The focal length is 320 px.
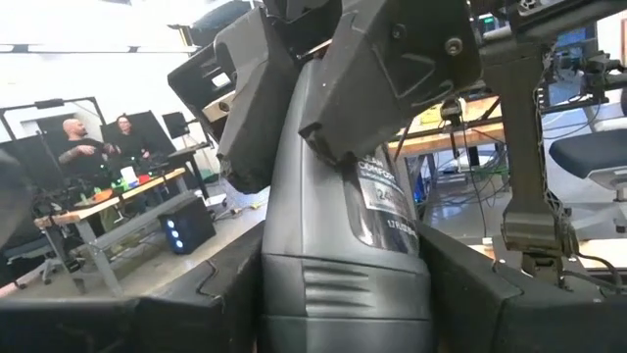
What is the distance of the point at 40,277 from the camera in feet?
11.820

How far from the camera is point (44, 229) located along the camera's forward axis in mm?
2932

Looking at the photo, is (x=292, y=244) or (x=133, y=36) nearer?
(x=292, y=244)

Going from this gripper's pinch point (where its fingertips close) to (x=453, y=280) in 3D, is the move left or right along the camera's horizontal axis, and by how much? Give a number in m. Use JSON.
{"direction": "right", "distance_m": 0.022}

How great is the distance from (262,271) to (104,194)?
3552mm

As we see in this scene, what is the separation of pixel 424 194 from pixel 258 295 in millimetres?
2632

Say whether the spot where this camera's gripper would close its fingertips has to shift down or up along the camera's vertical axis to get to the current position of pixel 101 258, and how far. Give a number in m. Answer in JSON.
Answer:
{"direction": "down", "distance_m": 0.677}

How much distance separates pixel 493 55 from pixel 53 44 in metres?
4.278

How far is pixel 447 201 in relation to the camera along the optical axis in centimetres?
241.5

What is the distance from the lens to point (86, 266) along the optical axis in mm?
3058

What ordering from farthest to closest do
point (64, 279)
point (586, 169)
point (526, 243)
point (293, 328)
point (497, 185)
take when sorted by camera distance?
1. point (64, 279)
2. point (497, 185)
3. point (586, 169)
4. point (526, 243)
5. point (293, 328)

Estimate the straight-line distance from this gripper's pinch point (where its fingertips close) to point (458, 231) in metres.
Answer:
2.141

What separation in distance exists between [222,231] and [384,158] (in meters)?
3.722

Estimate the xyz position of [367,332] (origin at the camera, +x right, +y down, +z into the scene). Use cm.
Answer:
(1.2, 3.5, 7.2)

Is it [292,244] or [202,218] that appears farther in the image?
[202,218]

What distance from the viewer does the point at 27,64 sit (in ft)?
10.477

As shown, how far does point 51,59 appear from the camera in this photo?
335.0 cm

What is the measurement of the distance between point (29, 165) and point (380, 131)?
4.143m

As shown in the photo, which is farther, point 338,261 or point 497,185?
point 497,185

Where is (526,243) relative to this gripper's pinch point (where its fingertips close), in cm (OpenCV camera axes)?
(30.6, 7.7, 36.2)

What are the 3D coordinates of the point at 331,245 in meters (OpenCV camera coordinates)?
(0.004, 0.016, 0.075)

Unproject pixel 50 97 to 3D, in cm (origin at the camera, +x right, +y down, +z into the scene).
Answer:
(-279.0, -86.3, 330.3)

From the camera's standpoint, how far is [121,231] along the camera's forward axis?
2900mm

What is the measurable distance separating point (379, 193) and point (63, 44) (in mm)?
4427

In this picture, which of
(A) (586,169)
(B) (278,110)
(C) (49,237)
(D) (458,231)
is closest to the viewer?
(B) (278,110)

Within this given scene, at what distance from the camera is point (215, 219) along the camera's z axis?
4028 mm

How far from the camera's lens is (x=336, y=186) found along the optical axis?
8.1 cm
